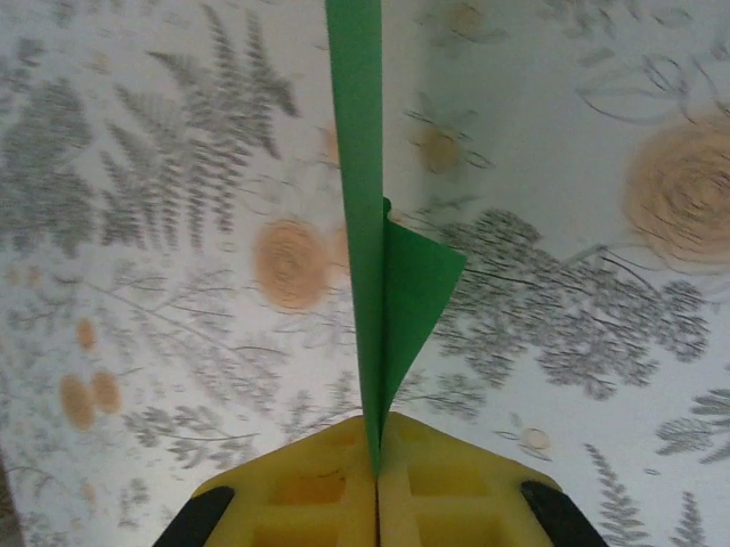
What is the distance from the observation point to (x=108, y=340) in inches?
10.59

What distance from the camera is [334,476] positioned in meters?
0.072

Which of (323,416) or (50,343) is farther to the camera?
(50,343)

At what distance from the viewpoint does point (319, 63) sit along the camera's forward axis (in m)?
0.171

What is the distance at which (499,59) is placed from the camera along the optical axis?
13.9cm

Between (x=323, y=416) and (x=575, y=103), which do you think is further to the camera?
(x=323, y=416)

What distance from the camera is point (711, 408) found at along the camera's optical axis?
0.124 meters

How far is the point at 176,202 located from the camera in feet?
0.726

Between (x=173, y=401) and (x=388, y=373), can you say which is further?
(x=173, y=401)

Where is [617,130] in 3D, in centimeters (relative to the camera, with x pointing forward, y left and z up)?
(12.6, -7.1, 4.1)

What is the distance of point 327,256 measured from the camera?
7.12 inches

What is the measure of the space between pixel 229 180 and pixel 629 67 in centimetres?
15.8

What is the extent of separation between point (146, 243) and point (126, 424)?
0.119 metres

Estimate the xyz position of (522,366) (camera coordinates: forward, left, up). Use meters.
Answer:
(0.148, -0.052, -0.031)

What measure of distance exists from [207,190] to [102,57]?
0.339 ft

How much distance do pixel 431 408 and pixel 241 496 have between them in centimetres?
11.5

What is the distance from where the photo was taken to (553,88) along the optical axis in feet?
0.435

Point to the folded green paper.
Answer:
(364,227)
